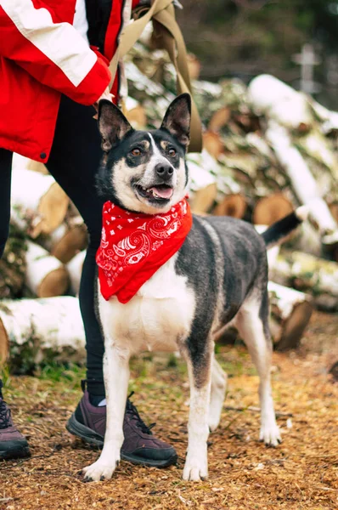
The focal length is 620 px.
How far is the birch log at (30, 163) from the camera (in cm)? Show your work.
Edge pixels: (12, 166), (48, 172)
Real span ≈ 31.7 cm
Span in the image = √((48 − 12)² + (172 − 166)²) = 36 px
Distance = focal length × real span / span in the image = 620 × 31.7 / 36 = 545.9 cm
